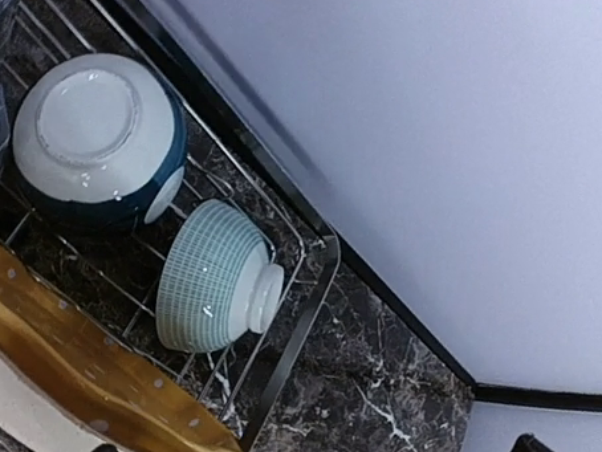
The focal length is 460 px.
Can you tell how far pixel <207, 102> is from the camera? A rough figure will do. Tell me briefly.
Close to 41 centimetres.
distance camera pixel <162, 256>
A rough figure will do. Tell me briefly.
About 37 centimetres from the camera.
What depth does the camera see pixel <31, 183> at? A rough figure will do. Tell me briefly.
The camera is 21 centimetres from pixel <31, 183>.
How far off is pixel <31, 183> from pixel <546, 44>? A rough figure will do. Tell me briefly.
Somewhere around 32 centimetres.
How far does pixel <362, 329> sit from pixel <540, 66>? A rough figure will do. Tell me briefly.
It comes to 39 centimetres.
Of pixel <439, 73> and pixel <540, 66>, which is a longer way from the camera? Tell me briefly.
Pixel <439, 73> is deeper.
